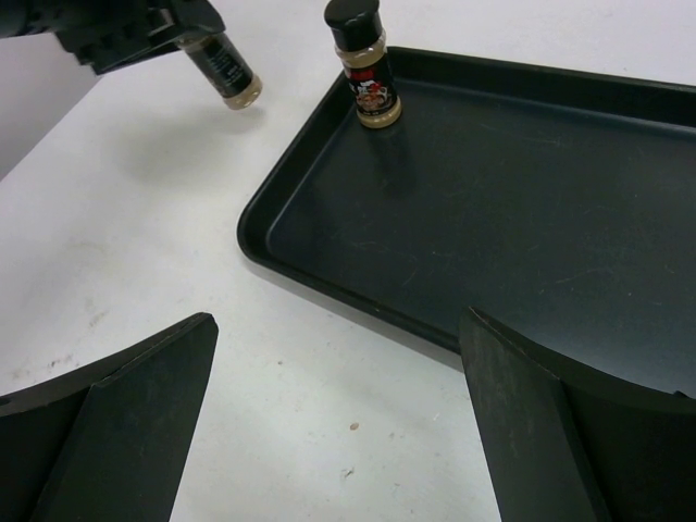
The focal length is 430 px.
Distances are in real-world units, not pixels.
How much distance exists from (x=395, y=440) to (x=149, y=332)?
218 mm

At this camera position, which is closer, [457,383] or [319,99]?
[457,383]

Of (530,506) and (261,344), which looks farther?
(261,344)

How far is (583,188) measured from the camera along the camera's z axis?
0.30 meters

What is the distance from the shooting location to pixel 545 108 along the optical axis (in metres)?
0.35

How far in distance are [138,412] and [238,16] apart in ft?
1.88

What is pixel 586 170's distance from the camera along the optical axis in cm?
31.0

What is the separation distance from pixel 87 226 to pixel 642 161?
0.49m

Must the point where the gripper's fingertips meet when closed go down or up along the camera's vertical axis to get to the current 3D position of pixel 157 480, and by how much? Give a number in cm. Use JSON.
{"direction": "down", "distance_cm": 3.4}

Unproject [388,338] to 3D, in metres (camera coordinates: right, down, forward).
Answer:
(0.027, 0.050, 0.292)

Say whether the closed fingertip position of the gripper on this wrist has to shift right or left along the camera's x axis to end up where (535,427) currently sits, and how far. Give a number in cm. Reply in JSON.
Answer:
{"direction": "right", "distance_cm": 4.3}

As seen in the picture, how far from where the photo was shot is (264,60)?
48.0 centimetres

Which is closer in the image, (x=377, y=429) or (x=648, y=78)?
(x=377, y=429)

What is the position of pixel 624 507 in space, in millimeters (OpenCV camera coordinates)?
(41, 36, 63)

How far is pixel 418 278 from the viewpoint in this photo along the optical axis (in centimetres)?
30.6

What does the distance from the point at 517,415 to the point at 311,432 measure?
0.674 feet

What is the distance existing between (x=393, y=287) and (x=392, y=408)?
0.08 metres

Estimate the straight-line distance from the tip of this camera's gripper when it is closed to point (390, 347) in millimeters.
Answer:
148

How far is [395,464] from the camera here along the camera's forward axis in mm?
255

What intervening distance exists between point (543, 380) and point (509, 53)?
15.10 inches

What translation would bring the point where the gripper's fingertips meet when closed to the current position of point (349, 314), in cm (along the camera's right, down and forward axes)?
(0.5, 1.7, 15.9)

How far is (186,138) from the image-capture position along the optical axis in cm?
45.3

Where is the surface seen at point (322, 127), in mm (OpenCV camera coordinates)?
(-25, -123, 385)

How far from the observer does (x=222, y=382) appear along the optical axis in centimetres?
31.0

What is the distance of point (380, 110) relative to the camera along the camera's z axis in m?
0.36

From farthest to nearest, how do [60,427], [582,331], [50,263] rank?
[50,263] > [582,331] > [60,427]

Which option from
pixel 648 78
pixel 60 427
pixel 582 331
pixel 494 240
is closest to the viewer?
pixel 60 427
